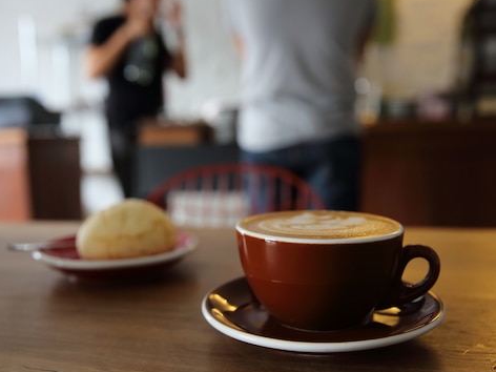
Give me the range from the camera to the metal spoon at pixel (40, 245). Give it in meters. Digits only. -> 0.713
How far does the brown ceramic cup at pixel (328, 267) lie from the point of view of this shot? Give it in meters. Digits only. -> 0.466
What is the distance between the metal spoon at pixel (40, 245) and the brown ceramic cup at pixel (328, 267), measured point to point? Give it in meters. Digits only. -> 0.336
